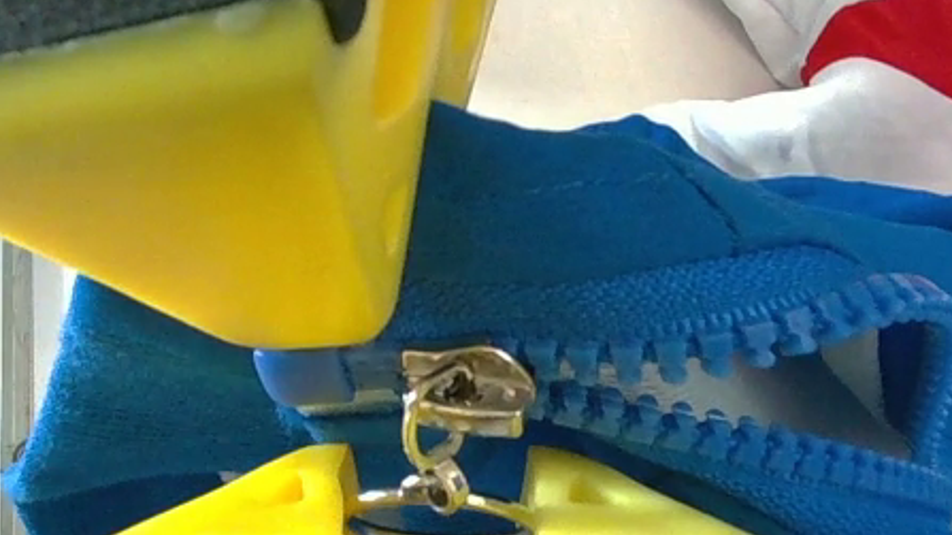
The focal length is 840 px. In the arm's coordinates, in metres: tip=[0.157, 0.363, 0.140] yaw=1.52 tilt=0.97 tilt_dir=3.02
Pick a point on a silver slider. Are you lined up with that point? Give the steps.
Silver slider: pixel (467, 386)
Going straight down, the gripper lands at: (442, 497)
Gap right in the picture ≈ 0.001 m
Gap up in the picture ≈ 0.007 m
Picture right, in the arm's axes = (cos(yaw), sin(yaw)) = (cos(1.52), sin(1.52)) = (0.051, 0.999)
Picture up, in the arm's axes = (-sin(yaw), cos(yaw)) = (-0.999, 0.051)
Move = gap right × picture right + gap up × picture up = 0.001 × (0.051, 0.999) + 0.007 × (-0.999, 0.051) = (-0.007, 0.001) m
Goal = tip + move = (0.157, 0.363) + (-0.007, 0.001) = (0.150, 0.364) m
Length of the move = √((-0.007)² + 0.001²) = 0.007 m
Lined up (within 0.02 m)? 0.007 < 0.02, so yes
